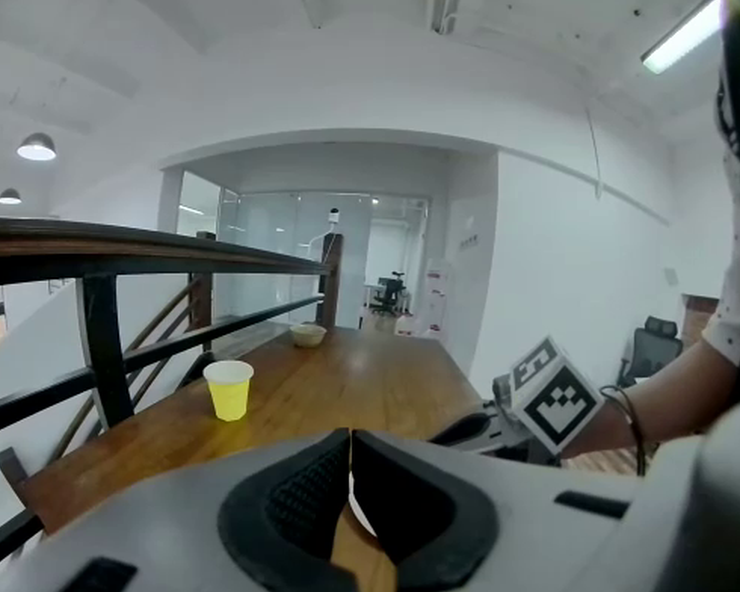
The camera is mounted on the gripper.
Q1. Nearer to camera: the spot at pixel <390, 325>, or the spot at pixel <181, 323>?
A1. spot at pixel <181, 323>

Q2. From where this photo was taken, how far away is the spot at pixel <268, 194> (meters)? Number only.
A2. 3.77

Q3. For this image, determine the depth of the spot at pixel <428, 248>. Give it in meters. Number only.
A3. 3.43

